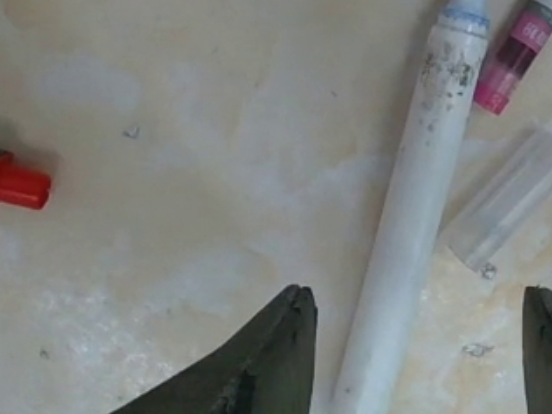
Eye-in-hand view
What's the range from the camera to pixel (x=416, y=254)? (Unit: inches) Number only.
7.5
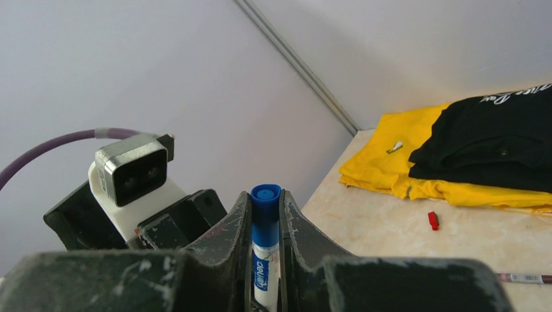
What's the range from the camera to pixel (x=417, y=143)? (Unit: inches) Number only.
25.3
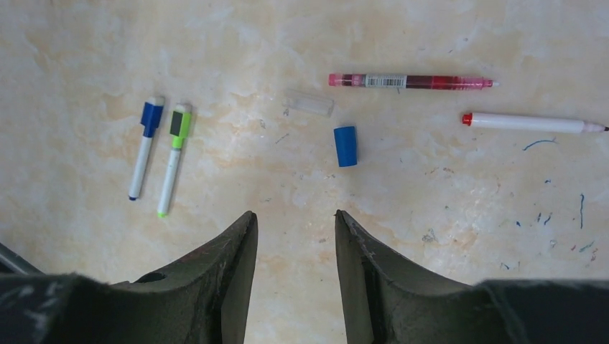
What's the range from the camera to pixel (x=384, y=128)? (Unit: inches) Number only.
9.6
